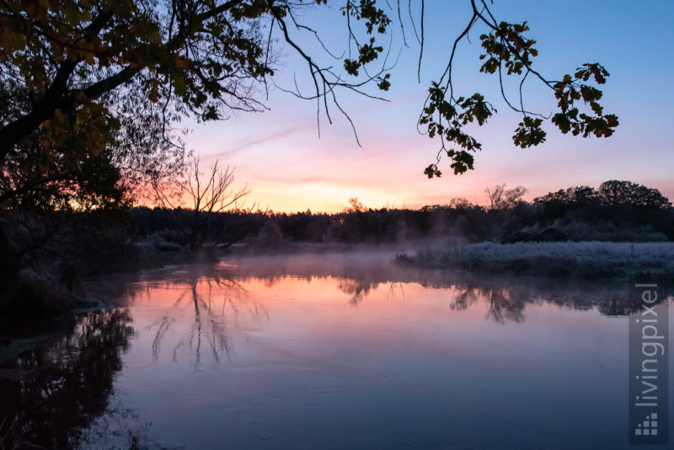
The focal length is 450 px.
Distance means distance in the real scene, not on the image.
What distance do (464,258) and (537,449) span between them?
13.7 m

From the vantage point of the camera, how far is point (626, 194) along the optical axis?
114ft

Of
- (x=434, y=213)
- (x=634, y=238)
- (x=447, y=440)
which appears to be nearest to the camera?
(x=447, y=440)

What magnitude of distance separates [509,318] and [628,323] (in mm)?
1802

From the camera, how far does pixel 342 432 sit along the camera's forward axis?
3.61m

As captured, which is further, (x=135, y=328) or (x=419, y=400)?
(x=135, y=328)

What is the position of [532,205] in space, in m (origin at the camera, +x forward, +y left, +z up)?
(34.03, -14.87, 1.51)

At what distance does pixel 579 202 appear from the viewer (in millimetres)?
29031

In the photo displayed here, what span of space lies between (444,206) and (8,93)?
35761 millimetres

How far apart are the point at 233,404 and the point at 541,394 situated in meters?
2.94

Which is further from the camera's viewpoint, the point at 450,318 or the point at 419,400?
the point at 450,318

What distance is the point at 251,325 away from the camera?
7.47 m

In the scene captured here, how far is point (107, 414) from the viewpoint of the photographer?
402 cm

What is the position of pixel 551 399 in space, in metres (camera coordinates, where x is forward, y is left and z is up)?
(4.19, -2.01, -1.64)

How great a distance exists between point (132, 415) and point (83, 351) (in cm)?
269

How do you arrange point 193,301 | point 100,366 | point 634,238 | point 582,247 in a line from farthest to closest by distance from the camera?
point 634,238, point 582,247, point 193,301, point 100,366

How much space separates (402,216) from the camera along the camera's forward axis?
4078 centimetres

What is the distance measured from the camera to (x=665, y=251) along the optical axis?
13.1 metres

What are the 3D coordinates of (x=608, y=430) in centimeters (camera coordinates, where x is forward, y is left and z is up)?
(361, -220, -166)

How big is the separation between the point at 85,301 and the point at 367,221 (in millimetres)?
28543

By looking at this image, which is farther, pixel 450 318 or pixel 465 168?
pixel 450 318

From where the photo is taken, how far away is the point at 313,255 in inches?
1101

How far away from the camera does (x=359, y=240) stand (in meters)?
36.4
